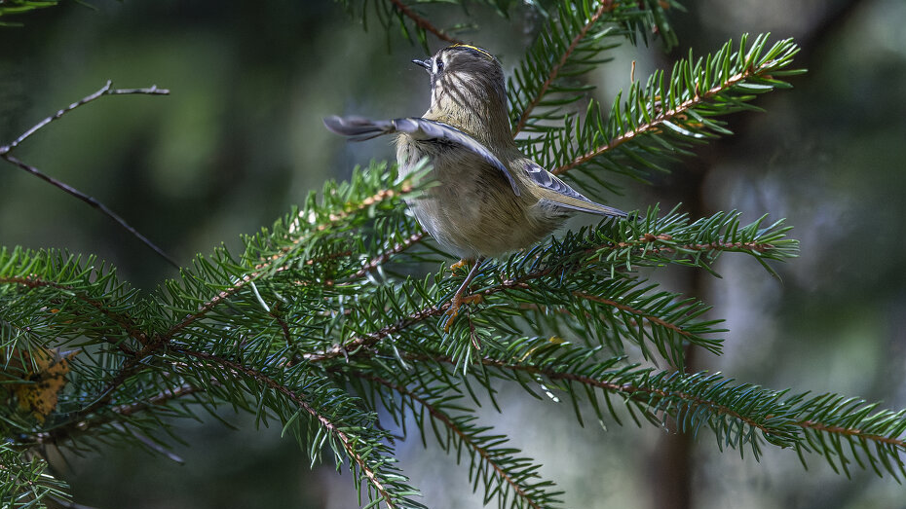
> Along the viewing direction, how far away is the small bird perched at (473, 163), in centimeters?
36.1
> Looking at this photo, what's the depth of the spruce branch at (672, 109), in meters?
0.340
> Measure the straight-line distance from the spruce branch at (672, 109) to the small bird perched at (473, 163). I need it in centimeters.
6.2
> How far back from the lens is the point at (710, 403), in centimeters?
30.9
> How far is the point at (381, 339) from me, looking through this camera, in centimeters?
32.3
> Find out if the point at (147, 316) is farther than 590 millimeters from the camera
no
